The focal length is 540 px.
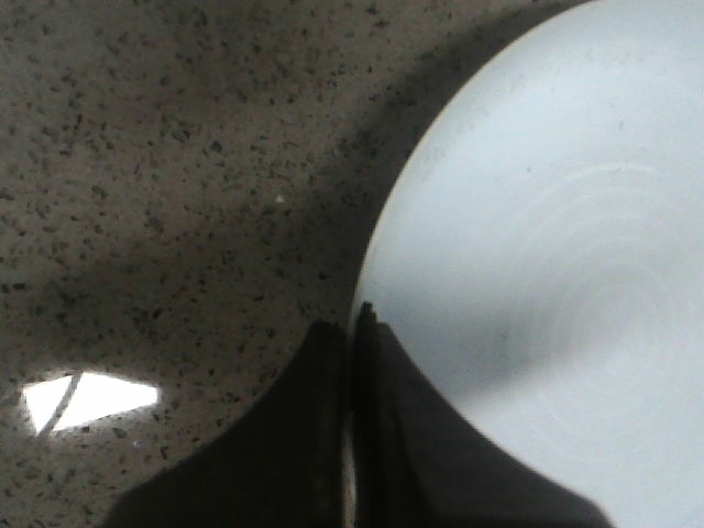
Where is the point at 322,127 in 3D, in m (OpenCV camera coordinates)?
(-0.008, -0.031, 0.150)

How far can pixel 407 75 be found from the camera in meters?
0.153

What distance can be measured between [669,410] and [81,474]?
0.172 m

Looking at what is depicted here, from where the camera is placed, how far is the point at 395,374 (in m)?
0.096

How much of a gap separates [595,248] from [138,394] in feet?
0.441

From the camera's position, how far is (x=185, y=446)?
5.74 inches

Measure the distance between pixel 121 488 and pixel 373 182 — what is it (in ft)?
0.348

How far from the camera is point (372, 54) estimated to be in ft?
0.496

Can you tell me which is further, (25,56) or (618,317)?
(618,317)

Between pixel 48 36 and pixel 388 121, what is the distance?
0.294ft

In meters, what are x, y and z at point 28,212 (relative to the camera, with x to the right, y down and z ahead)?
(-0.081, -0.007, 0.136)

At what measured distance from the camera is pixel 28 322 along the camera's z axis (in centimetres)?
13.7

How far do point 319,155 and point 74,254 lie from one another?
2.70 inches

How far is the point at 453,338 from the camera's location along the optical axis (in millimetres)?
150

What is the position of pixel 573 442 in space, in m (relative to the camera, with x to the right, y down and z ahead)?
(0.066, 0.061, 0.163)

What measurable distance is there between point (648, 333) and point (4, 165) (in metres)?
0.186

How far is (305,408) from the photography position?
82 millimetres

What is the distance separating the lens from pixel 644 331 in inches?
6.57

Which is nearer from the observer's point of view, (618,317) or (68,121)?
(68,121)

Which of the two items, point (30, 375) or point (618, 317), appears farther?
point (618, 317)

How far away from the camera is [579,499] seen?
61 millimetres
